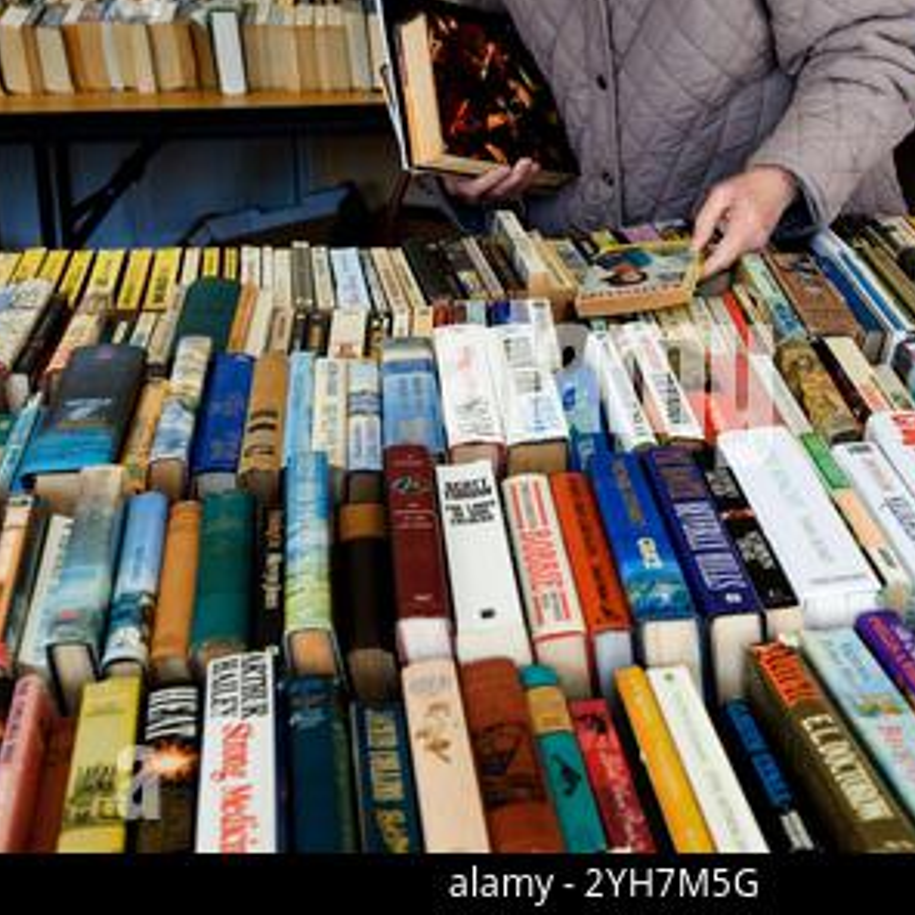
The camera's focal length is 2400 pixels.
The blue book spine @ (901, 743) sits 1.9 m from the camera.
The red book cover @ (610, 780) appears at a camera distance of 1.9 m.
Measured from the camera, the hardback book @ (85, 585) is 2.0 m away.
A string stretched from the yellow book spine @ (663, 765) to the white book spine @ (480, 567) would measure 0.3 m.
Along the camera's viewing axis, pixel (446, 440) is 2.3 m out.
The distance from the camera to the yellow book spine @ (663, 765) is 1.9 m.
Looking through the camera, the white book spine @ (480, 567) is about 2.1 m away.
